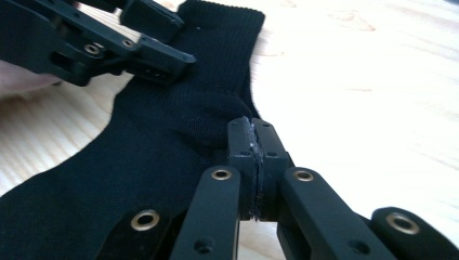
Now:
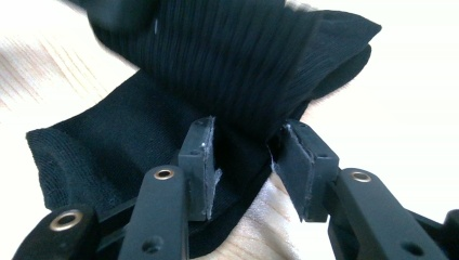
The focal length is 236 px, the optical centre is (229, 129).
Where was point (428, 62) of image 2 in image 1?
[306, 86]
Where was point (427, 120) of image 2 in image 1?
[297, 143]
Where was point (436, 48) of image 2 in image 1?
[315, 71]
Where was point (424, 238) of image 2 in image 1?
on the gripper
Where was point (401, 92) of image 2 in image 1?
[279, 119]
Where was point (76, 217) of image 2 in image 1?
on the gripper
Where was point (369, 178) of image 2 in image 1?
on the gripper
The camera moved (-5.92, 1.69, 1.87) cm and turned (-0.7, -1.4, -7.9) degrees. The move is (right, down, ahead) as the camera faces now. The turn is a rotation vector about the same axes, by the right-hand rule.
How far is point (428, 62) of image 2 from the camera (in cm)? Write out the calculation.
In image 1: (306, 86)
Lens distortion: small
Without the rotation = (306, 86) rotated by (0.7, 1.4, 7.9) degrees = (318, 94)
Parallax in x = 318 − 428 = -110 px
Pixels from centre = 318 − 229 = 89 px
Depth = (focal length × move right − pixels from centre × move ahead) ÷ parallax = (236 × (-5.92) − 89 × 1.87) ÷ (-110) = (-1397.12 − 166.43) ÷ (-110) = -1563.55 ÷ (-110) = 14.2 cm
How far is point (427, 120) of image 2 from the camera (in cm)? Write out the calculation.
In image 1: (297, 143)
Lens distortion: small
Without the rotation = (297, 143) rotated by (0.7, 1.4, 7.9) degrees = (301, 150)
Parallax in x = 301 − 427 = -126 px
Pixels from centre = 301 − 229 = 72 px
Depth = (focal length × move right − pixels from centre × move ahead) ÷ parallax = (236 × (-5.92) − 72 × 1.87) ÷ (-126) = (-1397.12 − 134.64) ÷ (-126) = -1531.76 ÷ (-126) = 12.2 cm
